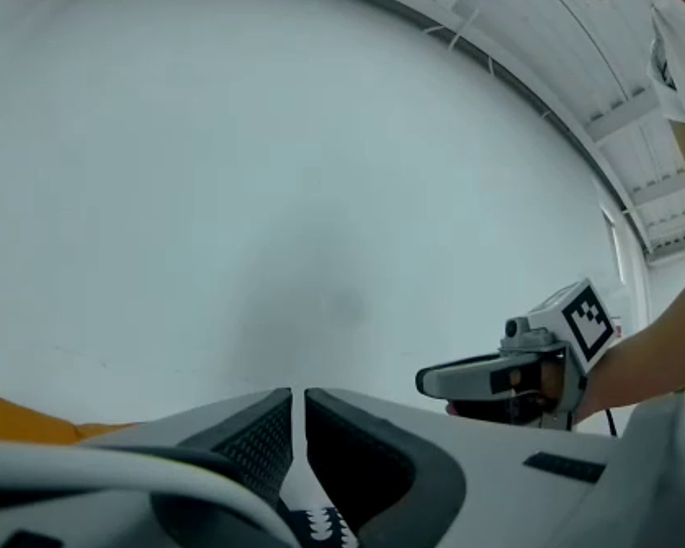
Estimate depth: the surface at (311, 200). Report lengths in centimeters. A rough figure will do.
57 centimeters
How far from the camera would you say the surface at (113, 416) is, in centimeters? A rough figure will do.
30 centimeters
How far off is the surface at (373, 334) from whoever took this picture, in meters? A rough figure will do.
0.56 meters
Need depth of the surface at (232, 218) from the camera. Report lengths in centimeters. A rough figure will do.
48 centimeters
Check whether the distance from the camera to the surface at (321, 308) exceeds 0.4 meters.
Yes
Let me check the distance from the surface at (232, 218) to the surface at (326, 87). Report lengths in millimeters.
544 millimeters
